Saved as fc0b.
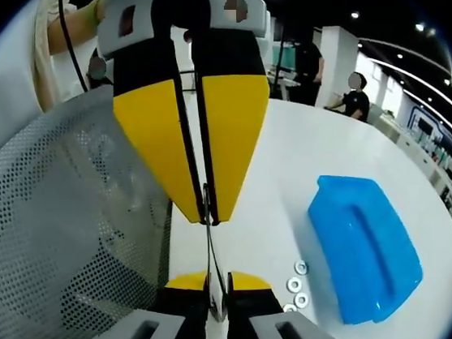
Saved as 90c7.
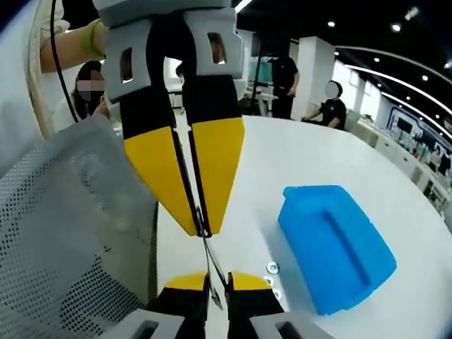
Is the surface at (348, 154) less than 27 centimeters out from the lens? Nope.
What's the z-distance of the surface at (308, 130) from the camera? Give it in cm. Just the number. 72.1
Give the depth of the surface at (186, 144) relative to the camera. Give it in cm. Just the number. 43.4
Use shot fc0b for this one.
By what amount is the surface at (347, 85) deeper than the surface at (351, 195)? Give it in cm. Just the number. 248.1
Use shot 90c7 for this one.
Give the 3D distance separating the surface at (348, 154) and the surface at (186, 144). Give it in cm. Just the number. 59.6
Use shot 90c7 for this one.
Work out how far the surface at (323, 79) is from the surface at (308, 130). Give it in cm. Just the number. 351.3
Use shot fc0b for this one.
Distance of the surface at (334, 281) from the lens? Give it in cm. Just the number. 12.2
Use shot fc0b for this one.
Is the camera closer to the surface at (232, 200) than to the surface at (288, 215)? Yep.
